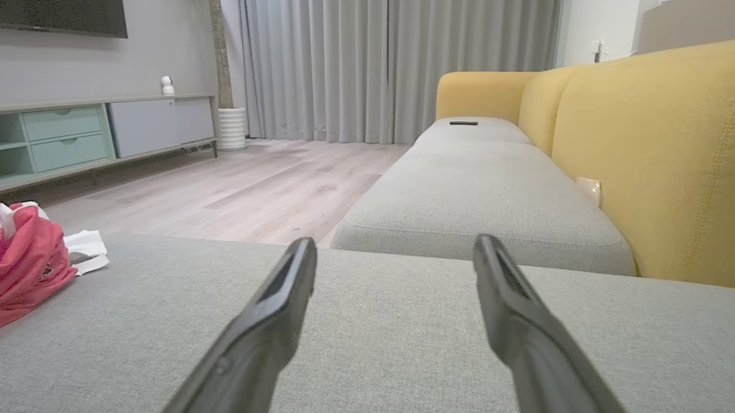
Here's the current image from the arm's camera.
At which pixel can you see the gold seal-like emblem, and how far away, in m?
I can't find the gold seal-like emblem in this picture.
